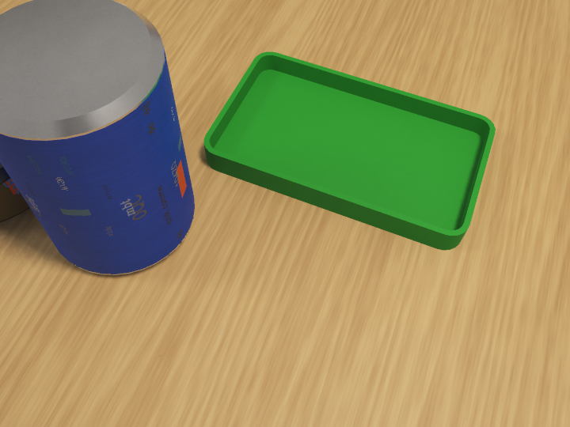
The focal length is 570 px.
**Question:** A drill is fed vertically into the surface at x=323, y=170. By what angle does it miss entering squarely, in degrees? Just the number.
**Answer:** 0

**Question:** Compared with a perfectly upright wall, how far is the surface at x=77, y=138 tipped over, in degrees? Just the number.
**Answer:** 2

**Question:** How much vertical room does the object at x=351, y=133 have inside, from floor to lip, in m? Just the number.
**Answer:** 0.012

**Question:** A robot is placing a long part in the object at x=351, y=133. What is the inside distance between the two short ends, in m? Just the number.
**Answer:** 0.140

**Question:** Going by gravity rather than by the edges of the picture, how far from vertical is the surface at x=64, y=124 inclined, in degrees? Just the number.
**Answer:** 45

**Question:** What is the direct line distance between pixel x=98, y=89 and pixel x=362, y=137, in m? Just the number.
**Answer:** 0.170

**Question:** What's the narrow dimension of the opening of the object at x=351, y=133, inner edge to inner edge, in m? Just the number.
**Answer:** 0.080

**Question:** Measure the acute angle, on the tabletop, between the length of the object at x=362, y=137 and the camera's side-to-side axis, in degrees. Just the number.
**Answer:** 22

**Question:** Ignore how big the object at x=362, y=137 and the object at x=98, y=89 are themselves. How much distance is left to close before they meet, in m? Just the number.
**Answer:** 0.016

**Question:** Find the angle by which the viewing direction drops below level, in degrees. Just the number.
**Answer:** 58

